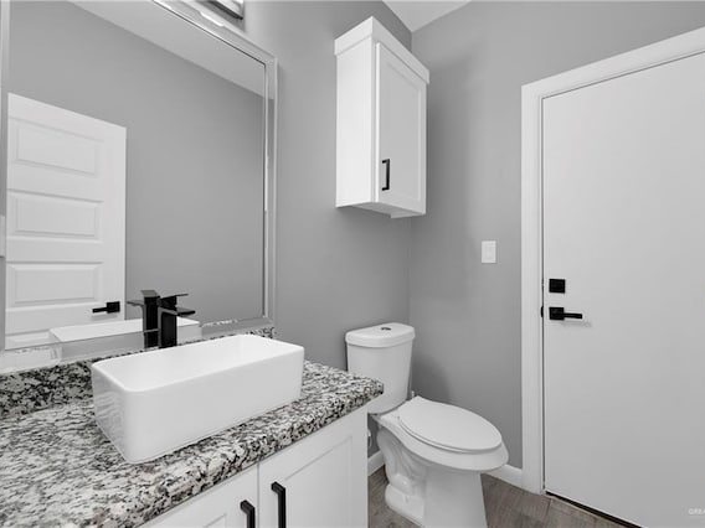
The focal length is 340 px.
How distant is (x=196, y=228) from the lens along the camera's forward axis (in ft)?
3.59

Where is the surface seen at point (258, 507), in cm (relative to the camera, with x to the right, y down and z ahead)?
(-17, 46, 64)

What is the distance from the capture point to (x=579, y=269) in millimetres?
1556

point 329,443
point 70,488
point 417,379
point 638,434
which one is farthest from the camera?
point 417,379

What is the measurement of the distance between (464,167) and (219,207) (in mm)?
1370

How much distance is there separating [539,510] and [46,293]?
6.68ft

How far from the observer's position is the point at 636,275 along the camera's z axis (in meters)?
1.43

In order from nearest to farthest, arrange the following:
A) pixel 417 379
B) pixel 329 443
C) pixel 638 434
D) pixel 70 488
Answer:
pixel 70 488
pixel 329 443
pixel 638 434
pixel 417 379

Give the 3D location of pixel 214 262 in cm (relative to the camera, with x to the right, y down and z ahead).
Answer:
(-46, -1, 114)

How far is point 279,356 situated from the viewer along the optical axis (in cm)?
76

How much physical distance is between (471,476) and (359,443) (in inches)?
30.1

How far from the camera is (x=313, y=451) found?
0.75 metres

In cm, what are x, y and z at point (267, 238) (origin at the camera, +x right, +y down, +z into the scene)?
(-32, -10, 130)

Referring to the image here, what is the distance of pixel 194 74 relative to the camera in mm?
1104

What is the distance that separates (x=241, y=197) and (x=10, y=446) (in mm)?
842

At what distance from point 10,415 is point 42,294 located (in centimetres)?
26

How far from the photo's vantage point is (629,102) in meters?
1.44

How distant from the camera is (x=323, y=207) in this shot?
155cm

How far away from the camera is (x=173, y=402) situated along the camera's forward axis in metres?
0.58

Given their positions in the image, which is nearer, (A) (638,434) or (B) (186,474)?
(B) (186,474)

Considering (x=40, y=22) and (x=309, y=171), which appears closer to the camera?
(x=40, y=22)

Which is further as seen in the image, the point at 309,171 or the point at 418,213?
the point at 418,213

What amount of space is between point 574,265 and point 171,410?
1.68 m
